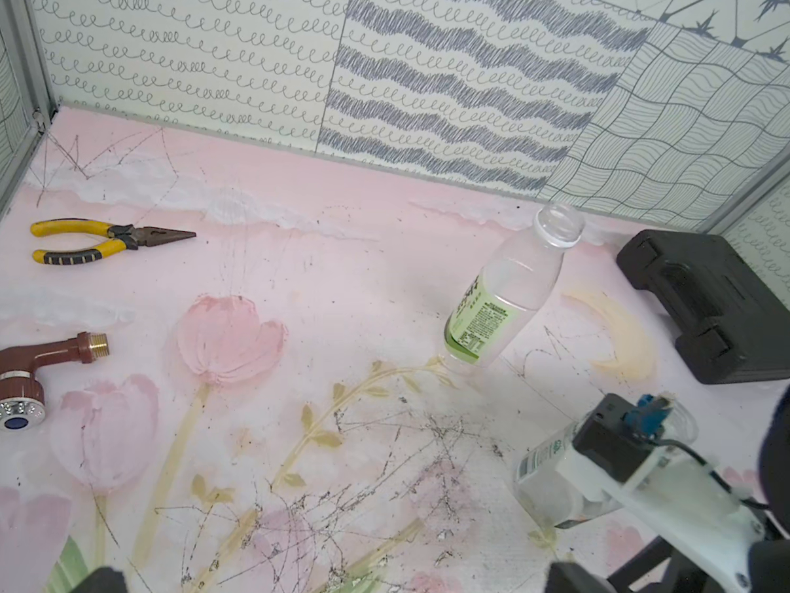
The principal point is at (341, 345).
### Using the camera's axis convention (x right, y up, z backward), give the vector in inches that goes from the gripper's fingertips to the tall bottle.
[6.4, 3.8, -12.2]

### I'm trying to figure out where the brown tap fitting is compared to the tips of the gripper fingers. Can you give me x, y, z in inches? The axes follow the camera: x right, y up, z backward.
[-9.7, 0.4, -9.6]

